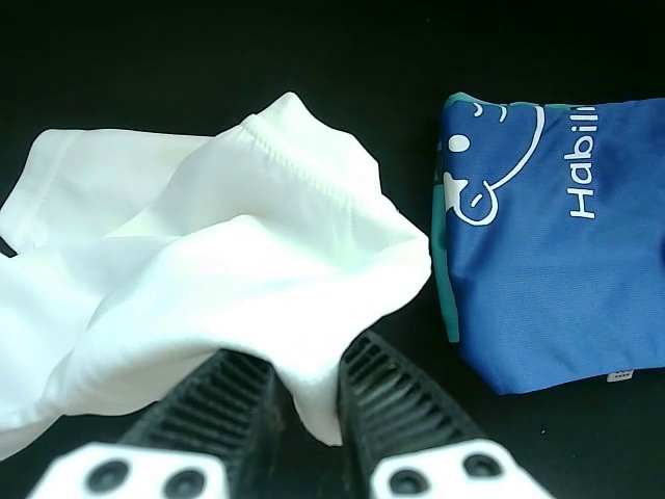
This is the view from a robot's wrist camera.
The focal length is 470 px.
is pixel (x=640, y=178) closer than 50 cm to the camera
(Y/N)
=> Y.
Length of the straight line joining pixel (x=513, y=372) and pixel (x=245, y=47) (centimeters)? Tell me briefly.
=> approx 24.3 cm
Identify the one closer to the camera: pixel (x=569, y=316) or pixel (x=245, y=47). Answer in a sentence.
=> Pixel (x=569, y=316) is the nearer one.
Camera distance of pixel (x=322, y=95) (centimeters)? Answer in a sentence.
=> It's 29.3 cm away.
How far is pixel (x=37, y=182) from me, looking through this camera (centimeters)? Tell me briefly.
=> Approximately 25.5 cm.
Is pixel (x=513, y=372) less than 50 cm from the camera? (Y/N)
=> Y.
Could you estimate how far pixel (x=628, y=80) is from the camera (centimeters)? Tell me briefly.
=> Around 32.0 cm.
